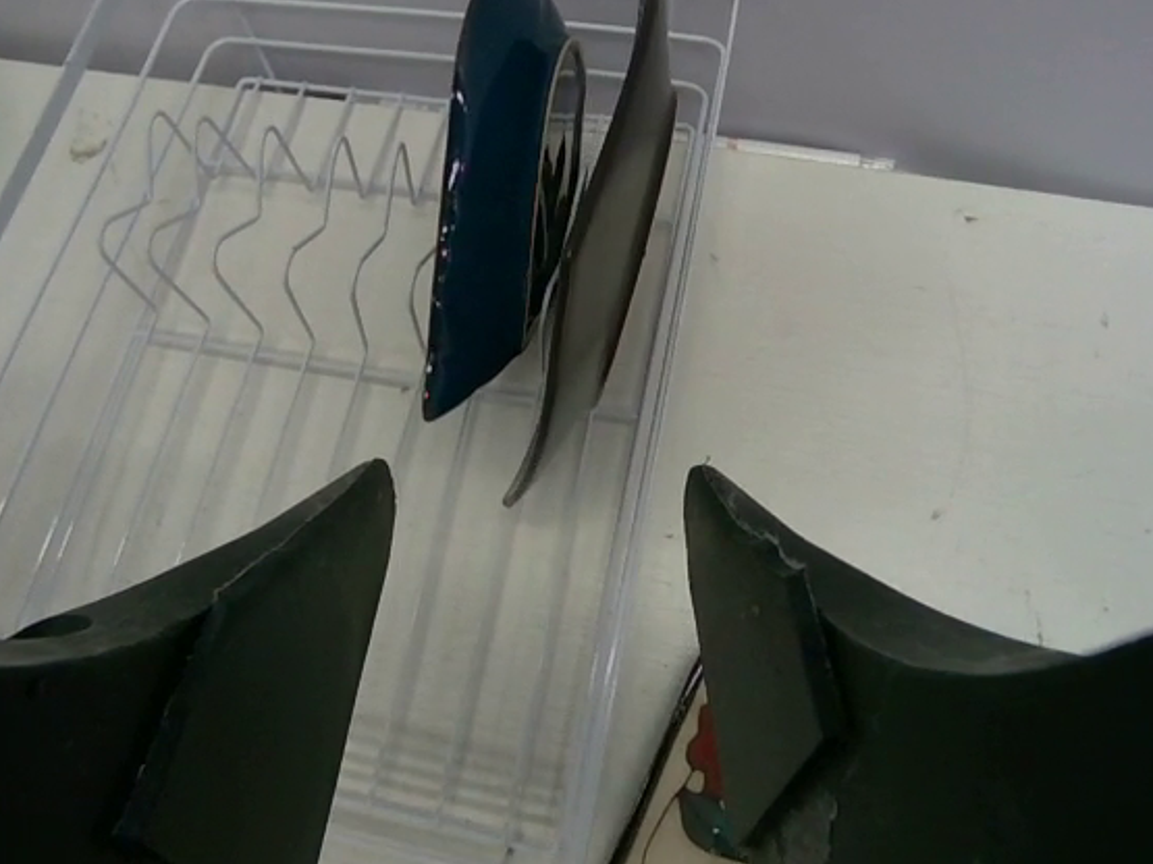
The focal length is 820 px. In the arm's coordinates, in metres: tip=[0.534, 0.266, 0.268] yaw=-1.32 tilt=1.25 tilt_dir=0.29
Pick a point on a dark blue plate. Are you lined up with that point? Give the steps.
Dark blue plate: at (518, 86)
Spot straight below the gripper: (619, 615)
Offset right in the picture ≈ -0.026 m
Offset up in the picture ≈ 0.173 m
Picture right, in the arm's axes = (cos(yaw), sin(yaw)) = (cos(-1.32), sin(-1.32)) = (0.248, -0.969)
Picture up, in the arm's axes = (-sin(yaw), cos(yaw)) = (0.969, 0.248)
Move = offset right × picture right + offset up × picture up = -0.026 × (0.248, -0.969) + 0.173 × (0.969, 0.248) = (0.161, 0.068) m
Goal = tip + move = (0.534, 0.266) + (0.161, 0.068) = (0.695, 0.334) m
Length of the move = √(0.161² + 0.068²) = 0.175 m
Lined up (within 0.02 m)? 0.175 ≥ 0.02, so no
